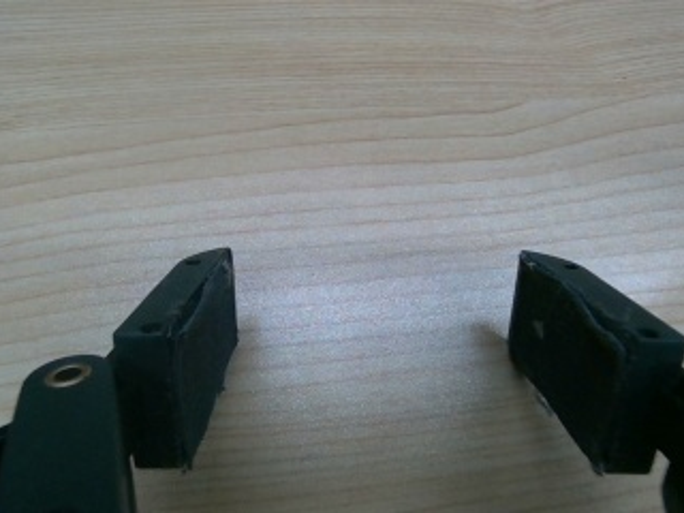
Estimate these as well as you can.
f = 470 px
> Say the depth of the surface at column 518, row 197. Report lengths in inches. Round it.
5
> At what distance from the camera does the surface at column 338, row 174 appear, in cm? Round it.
13
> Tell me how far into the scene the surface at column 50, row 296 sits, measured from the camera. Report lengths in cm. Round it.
11
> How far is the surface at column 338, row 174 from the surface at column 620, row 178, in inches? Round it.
3
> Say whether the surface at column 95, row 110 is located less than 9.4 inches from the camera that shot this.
Yep.
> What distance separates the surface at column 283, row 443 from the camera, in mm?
96
